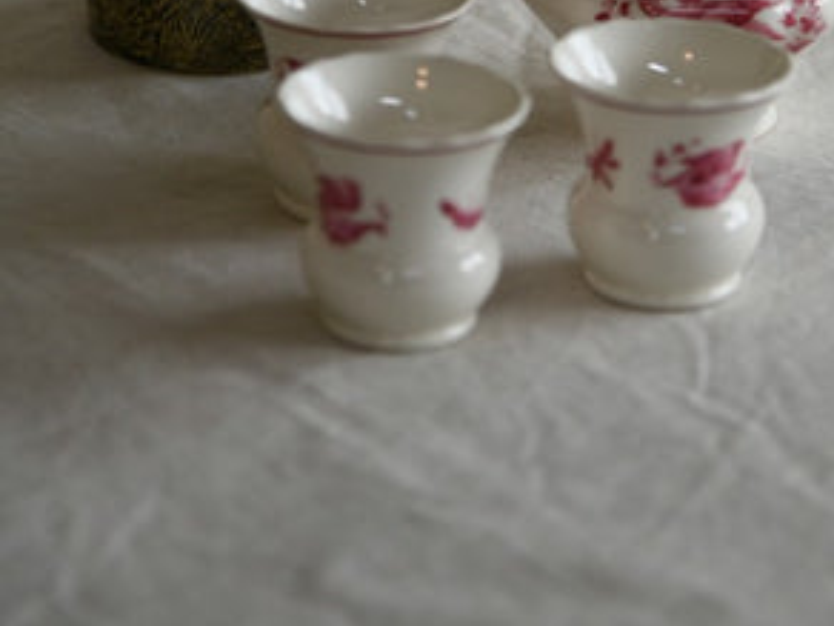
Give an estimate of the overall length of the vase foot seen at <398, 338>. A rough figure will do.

40 millimetres.

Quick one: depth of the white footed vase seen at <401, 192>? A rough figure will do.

884 millimetres.

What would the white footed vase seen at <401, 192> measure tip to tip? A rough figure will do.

85 millimetres.

